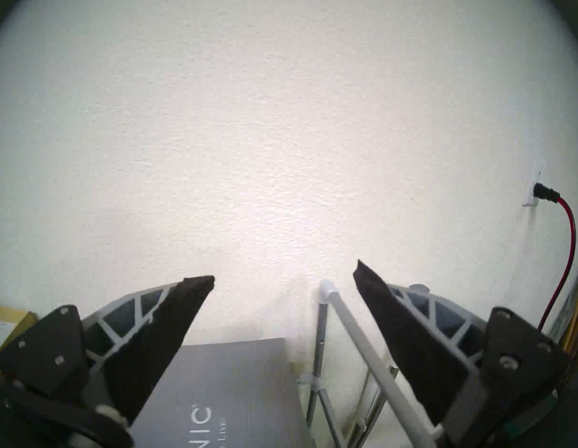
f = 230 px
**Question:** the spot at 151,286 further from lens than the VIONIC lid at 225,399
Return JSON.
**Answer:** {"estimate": true}

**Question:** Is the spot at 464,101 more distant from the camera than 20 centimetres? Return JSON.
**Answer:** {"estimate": true}

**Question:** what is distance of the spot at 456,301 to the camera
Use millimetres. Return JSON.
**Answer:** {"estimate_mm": 424}

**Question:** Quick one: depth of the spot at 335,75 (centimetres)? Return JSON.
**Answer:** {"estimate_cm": 24.8}

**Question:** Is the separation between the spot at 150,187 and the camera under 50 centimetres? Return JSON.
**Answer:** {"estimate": true}

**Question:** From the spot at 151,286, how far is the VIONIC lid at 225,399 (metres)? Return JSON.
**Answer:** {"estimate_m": 0.168}

